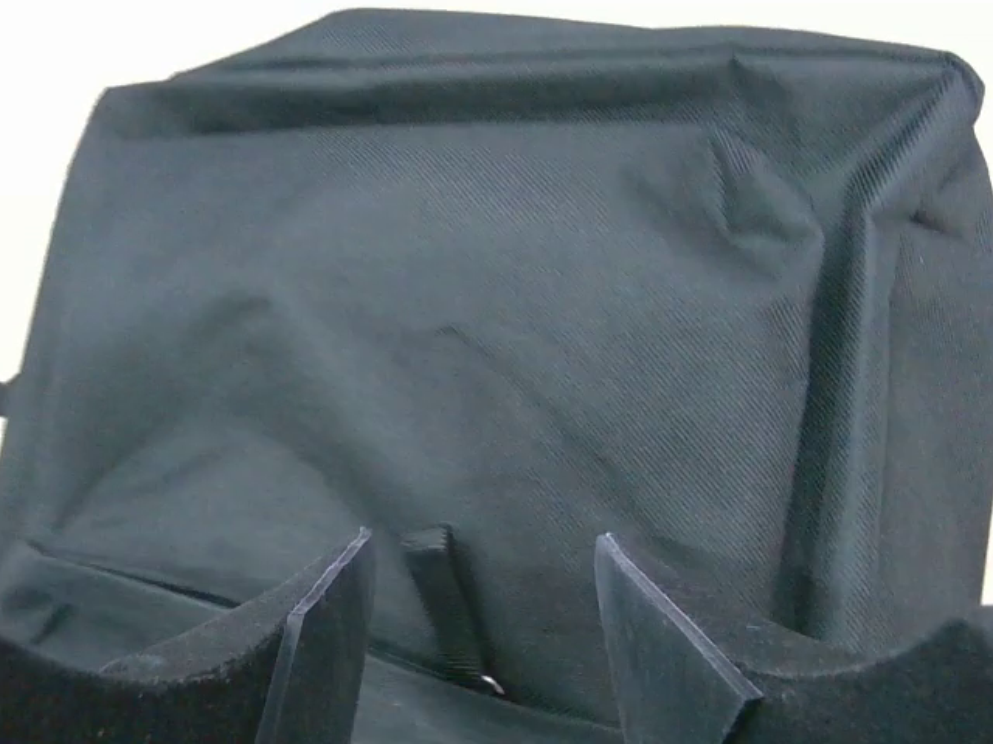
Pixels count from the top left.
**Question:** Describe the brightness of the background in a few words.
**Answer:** Very bright, nearly washed out

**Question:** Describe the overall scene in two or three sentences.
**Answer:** A dark grey fabric bag with creases and folds fills most of the view, set against a plain, very pale background. Near the bottom there is a zip with a fabric pull tab. Two dark gripper fingers reach in from the lower edge of the photo.

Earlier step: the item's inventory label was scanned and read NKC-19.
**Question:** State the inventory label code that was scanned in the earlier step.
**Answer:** The scanned inventory label code was NKC-19.

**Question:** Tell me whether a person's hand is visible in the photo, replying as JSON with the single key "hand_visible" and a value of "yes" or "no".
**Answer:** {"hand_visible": "no"}

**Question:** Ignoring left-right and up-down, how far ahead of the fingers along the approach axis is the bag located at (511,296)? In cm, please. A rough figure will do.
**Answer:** 6 cm

